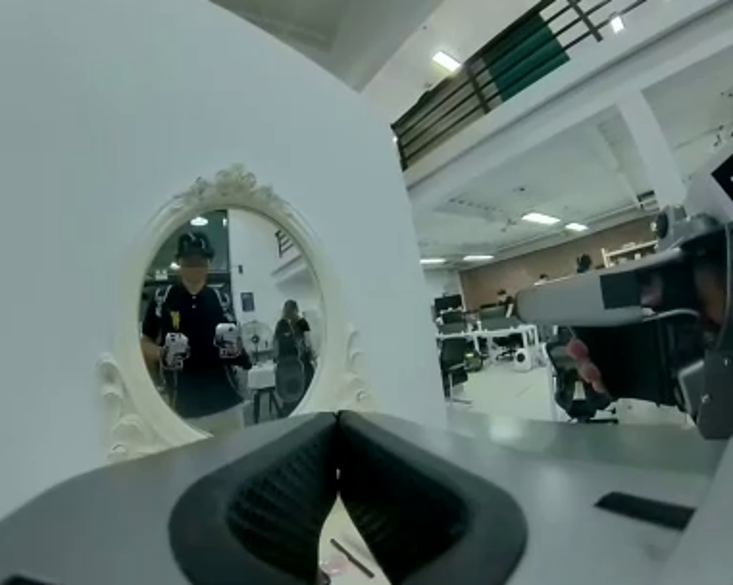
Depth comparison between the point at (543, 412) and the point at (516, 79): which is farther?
point at (543, 412)
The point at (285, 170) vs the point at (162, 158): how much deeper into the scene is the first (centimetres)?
22.8
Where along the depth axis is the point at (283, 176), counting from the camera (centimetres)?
79.6
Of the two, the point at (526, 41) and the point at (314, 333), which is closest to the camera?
point at (314, 333)
